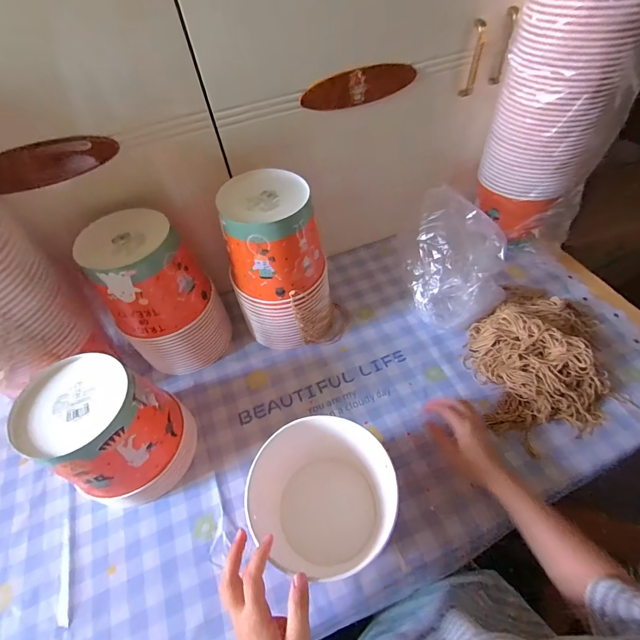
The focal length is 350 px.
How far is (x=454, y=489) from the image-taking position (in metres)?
0.47

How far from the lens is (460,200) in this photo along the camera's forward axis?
594 millimetres

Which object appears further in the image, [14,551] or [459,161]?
[459,161]

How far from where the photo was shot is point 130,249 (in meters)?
0.50

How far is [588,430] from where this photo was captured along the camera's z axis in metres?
0.52

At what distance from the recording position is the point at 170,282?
1.667 ft

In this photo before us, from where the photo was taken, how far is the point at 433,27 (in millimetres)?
664

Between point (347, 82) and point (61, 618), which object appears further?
point (347, 82)

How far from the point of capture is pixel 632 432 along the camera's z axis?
0.52 meters

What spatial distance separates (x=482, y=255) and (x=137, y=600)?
692 millimetres

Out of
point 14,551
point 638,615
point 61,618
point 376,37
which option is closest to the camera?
point 638,615

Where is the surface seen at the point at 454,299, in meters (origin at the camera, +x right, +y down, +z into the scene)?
(0.233, -0.035, 0.593)

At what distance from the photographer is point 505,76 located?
575 millimetres

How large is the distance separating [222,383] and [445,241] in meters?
0.45

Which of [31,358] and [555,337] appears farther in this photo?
[555,337]

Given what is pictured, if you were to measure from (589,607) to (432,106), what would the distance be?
2.793 ft

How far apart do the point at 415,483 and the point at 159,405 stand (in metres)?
0.37

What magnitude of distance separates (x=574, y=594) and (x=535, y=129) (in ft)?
2.14

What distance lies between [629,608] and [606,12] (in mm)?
675

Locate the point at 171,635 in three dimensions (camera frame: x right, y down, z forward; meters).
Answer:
(-0.176, 0.377, 0.406)

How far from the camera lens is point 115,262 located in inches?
18.98

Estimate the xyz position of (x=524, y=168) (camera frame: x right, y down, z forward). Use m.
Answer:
(0.371, -0.271, 0.625)

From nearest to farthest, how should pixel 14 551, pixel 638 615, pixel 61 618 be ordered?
pixel 638 615, pixel 61 618, pixel 14 551
